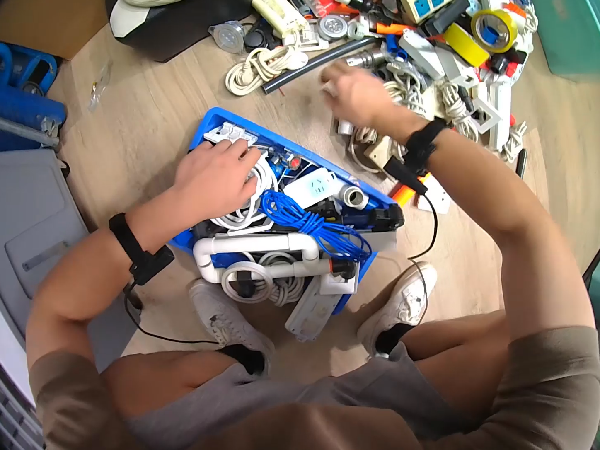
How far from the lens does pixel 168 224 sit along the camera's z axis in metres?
0.28

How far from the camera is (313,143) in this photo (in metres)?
0.53

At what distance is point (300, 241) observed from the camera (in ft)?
1.41

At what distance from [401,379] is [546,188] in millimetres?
883

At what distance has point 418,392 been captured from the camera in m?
0.25

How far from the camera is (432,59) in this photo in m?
0.38

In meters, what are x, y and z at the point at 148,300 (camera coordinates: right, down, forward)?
(-0.431, 0.212, 0.603)

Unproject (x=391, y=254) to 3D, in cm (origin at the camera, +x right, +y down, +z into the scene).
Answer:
(23.3, 7.6, 62.2)

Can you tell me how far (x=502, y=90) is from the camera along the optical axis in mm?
388

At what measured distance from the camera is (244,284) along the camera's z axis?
1.580 ft

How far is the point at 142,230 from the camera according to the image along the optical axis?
0.26 meters

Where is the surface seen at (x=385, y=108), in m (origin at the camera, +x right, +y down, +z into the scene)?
(0.118, -0.165, 0.319)

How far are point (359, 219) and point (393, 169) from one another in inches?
7.10

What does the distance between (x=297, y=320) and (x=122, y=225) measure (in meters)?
0.37

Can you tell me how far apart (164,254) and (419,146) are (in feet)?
1.20

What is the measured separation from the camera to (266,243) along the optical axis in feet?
1.53

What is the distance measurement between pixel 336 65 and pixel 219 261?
439 millimetres

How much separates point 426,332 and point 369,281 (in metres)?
0.32
